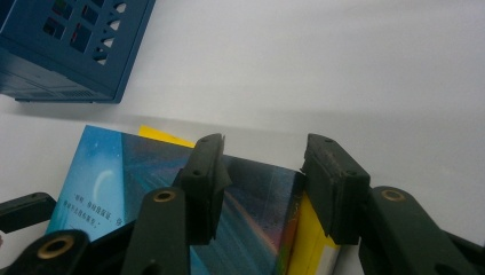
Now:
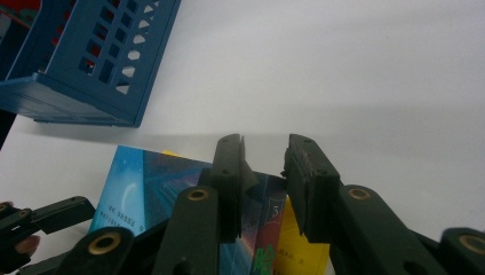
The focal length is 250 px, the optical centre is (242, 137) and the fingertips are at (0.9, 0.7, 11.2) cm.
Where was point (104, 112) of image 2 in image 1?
[78, 84]
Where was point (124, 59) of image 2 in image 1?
[100, 24]
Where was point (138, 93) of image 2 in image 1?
[119, 65]
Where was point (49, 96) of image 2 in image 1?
[13, 64]
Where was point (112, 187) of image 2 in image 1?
[80, 173]
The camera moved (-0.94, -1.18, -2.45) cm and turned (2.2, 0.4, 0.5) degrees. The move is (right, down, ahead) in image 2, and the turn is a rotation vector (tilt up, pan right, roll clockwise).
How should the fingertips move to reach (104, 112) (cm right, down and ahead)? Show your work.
Same point in image 1: (78, 84)
Lens distortion: small
Without the rotation = (78, 84) rotated by (-2.2, -0.4, -0.5) degrees = (76, 95)
Parallax in x = 76 - 104 = -28 px
Pixels from centre = 76 - 242 = -166 px
Depth = (focal length * move right - pixels from centre * move ahead) / parallax = (250 * (-0.94) - (-166) * (-2.45)) / (-28) = (-235 - 406.7) / (-28) = -641.7 / (-28) = 22.9 cm
Right of the camera = (x - centre x) * depth / focal length = (104 - 242) * 22.9 / 250 = -12.6 cm
Down from the camera = (y - centre y) * depth / focal length = (112 - 137) * 22.9 / 250 = -2.3 cm
Offset = (right, down, depth) - fingertips = (-12.6, -2.3, 22.9) - (0.9, 0.7, 11.2) = (-13.5, -3.0, 11.7) cm
Is that point where the fingertips would close? no
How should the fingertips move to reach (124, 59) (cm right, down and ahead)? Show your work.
Same point in image 1: (100, 24)
Lens distortion: small
Without the rotation = (100, 24) rotated by (-2.2, -0.4, -0.5) degrees = (99, 36)
Parallax in x = 99 - 124 = -25 px
Pixels from centre = 99 - 242 = -143 px
Depth = (focal length * move right - pixels from centre * move ahead) / parallax = (250 * (-0.94) - (-143) * (-2.45)) / (-25) = (-235 - 350.35) / (-25) = -585.35 / (-25) = 23.4 cm
Right of the camera: about -11.2 cm
Down from the camera: about -7.4 cm
Offset = (right, down, depth) - fingertips = (-11.2, -7.4, 23.4) - (0.9, 0.7, 11.2) = (-12.1, -8.1, 12.2) cm
Is that point where the fingertips would close? no
